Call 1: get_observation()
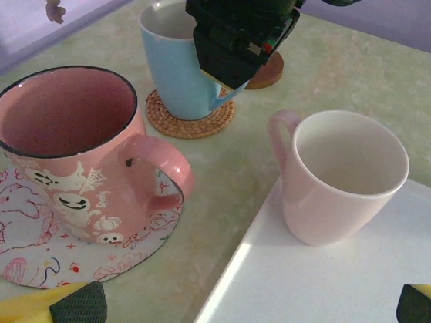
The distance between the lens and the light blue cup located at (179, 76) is 29.3 cm.
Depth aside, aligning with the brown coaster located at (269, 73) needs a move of 2.3 cm right and 0.3 cm up.
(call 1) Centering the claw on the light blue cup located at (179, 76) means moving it 7.1 cm left and 2.2 cm up.
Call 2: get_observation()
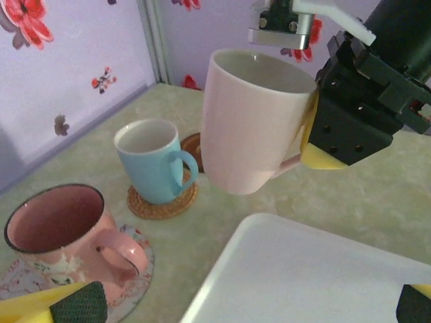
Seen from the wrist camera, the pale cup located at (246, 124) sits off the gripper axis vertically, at 0.7 cm up.
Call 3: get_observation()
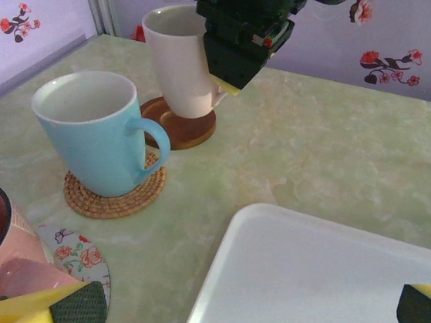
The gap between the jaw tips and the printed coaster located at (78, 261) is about 23.6 cm.
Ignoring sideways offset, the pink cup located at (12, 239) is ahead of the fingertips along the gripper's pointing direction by 5.1 cm.
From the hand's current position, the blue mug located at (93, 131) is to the left.
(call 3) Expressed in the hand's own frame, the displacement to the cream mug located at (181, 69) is 7.1 cm left, 2.6 cm up and 24.8 cm forward.
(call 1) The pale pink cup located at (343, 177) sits 18.8 cm from the gripper's fingertips.
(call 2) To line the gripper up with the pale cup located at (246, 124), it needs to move 0.3 cm left.
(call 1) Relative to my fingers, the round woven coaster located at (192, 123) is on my left.
